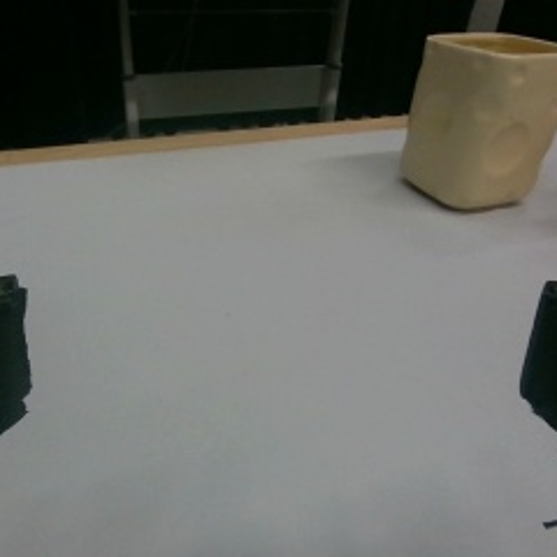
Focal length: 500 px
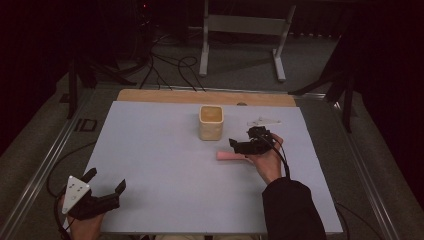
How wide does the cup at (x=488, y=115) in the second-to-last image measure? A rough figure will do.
~10cm
